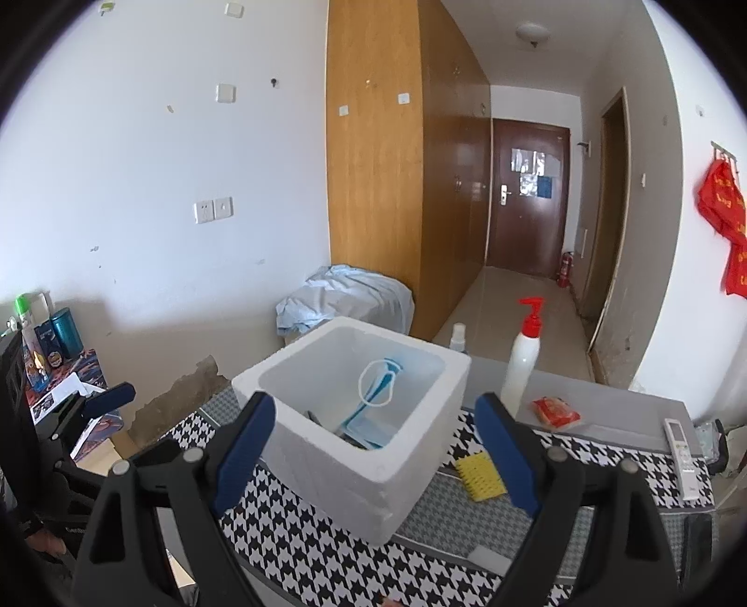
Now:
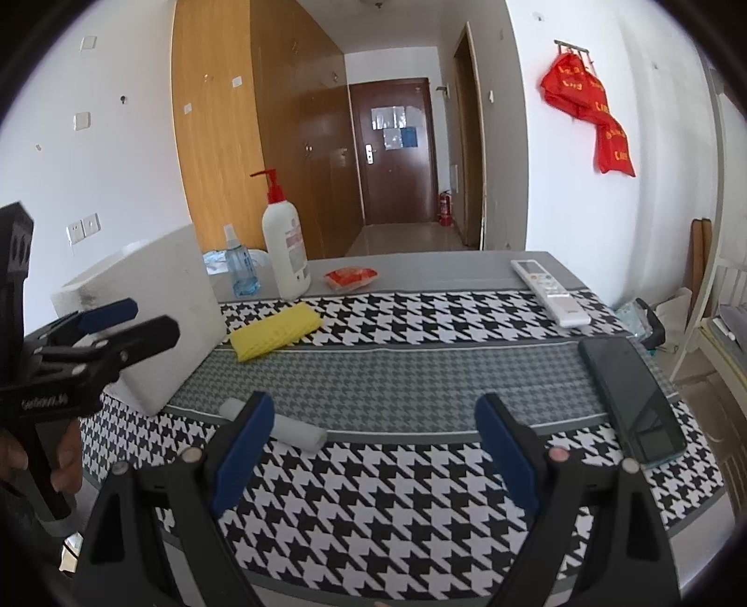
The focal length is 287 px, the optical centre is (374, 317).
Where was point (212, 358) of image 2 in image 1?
[437, 484]
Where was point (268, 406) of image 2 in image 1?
on the gripper
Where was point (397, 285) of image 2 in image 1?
[589, 428]
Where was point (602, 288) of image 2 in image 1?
[692, 403]
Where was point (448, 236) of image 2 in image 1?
[561, 298]
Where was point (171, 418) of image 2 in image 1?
[403, 551]
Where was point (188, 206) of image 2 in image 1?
[329, 210]
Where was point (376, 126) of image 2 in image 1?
[514, 168]
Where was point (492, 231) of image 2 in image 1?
[614, 317]
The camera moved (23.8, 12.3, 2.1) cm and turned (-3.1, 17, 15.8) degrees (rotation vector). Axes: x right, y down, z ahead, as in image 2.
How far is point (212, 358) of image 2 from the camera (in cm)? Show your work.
In image 1: (437, 484)
Lens distortion: too large to triangulate
Estimated depth ≈ 31.5 cm
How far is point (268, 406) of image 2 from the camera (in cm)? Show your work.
In image 1: it moves with the camera, so can't triangulate
Estimated depth ≈ 10.2 cm
